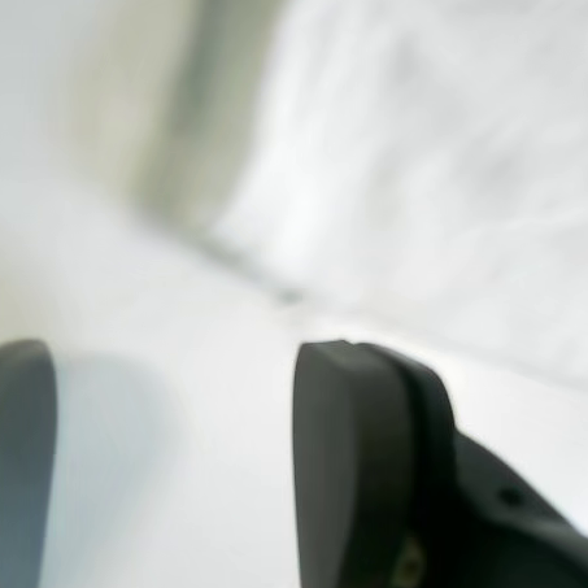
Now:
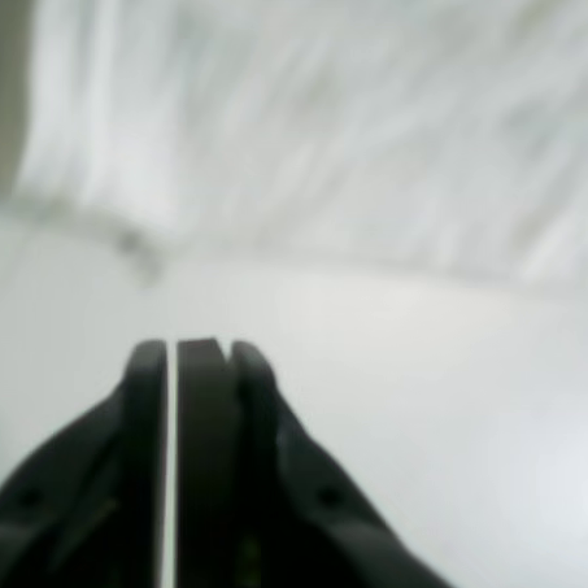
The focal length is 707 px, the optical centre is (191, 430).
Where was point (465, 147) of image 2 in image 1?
out of view
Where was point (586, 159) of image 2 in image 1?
out of view
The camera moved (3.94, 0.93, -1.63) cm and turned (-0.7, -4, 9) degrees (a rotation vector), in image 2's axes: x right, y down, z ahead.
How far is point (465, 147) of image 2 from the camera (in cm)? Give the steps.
In image 1: out of view, so can't triangulate
Depth ≈ 18.1 cm
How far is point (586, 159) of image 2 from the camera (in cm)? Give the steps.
In image 1: out of view, so can't triangulate
Depth ≈ 19.7 cm
